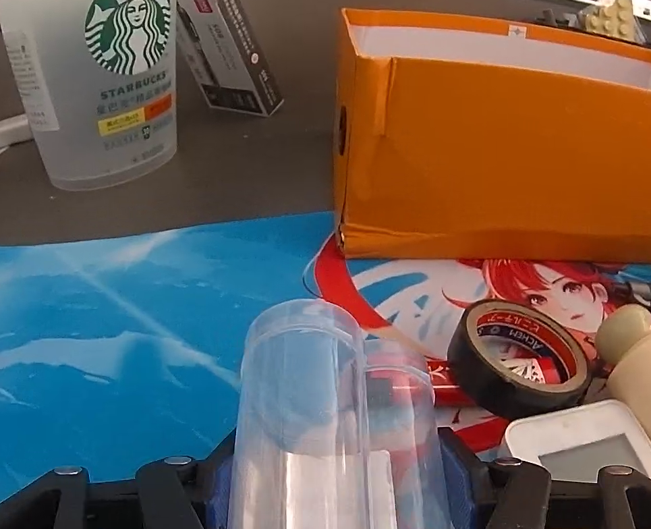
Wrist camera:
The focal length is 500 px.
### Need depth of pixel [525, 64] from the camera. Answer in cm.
Around 38.0 centimetres.

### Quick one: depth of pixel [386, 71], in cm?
Roughly 20.6 centimetres.

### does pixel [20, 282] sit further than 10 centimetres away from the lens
Yep.

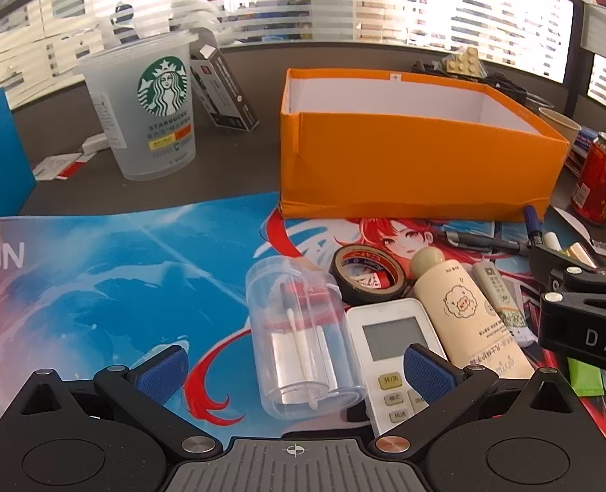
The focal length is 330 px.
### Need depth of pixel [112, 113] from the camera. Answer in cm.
Around 32.3 centimetres.

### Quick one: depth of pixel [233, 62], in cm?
Roughly 47.2 centimetres.

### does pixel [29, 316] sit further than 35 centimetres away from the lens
Nope.

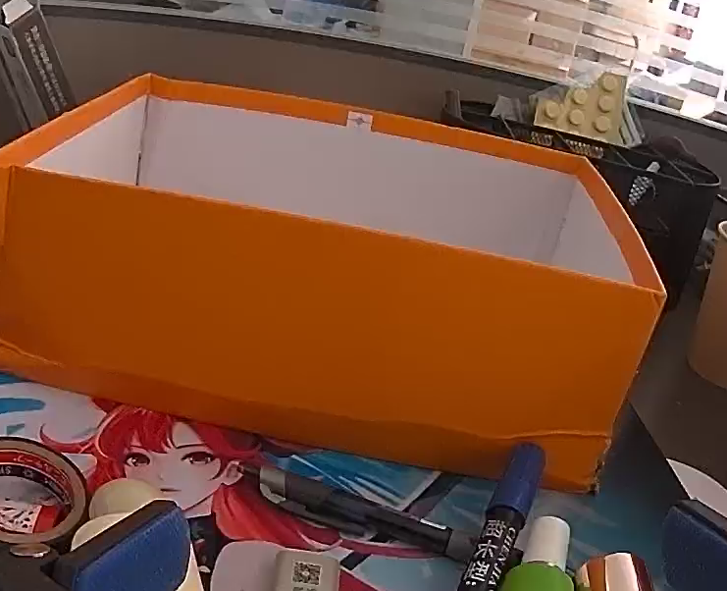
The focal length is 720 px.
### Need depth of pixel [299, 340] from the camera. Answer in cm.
Around 29.4 centimetres.

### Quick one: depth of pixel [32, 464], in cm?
Roughly 25.6 centimetres.

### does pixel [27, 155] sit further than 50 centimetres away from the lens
Nope.

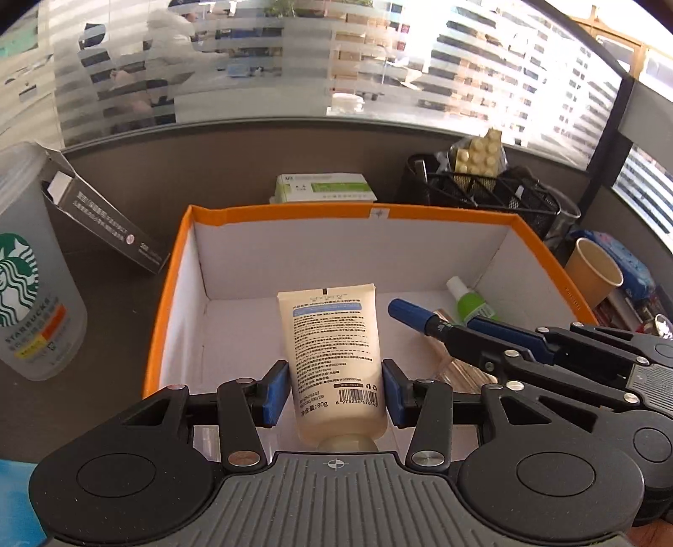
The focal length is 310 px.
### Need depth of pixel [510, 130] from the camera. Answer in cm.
Around 33.3 centimetres.

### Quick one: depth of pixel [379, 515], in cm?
Roughly 4.4 centimetres.

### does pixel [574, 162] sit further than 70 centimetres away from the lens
Nope.

